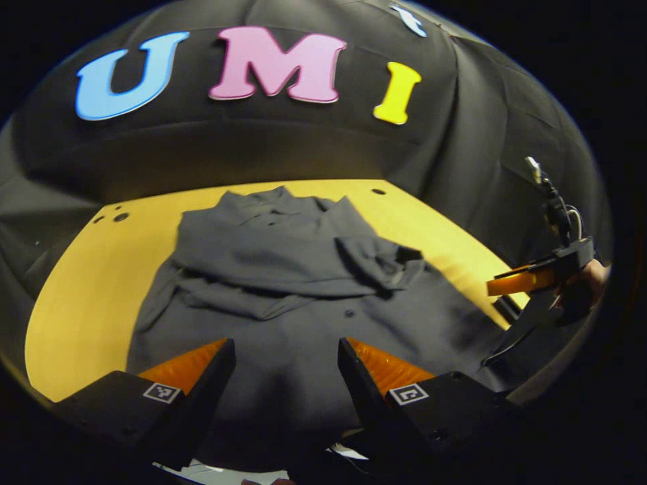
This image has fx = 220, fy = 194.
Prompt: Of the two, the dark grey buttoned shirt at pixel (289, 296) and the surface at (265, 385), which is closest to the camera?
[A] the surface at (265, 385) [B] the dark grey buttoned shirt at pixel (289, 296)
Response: [A]

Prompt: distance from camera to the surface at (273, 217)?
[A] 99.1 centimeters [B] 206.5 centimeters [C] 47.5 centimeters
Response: [C]

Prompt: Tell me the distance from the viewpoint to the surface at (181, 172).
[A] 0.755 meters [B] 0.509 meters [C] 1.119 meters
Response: [B]

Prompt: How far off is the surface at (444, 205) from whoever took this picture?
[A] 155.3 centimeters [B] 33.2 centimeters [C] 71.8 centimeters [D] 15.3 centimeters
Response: [C]

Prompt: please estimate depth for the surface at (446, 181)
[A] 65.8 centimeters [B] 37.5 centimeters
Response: [A]

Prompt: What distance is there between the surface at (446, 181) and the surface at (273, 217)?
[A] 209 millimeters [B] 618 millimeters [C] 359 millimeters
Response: [B]

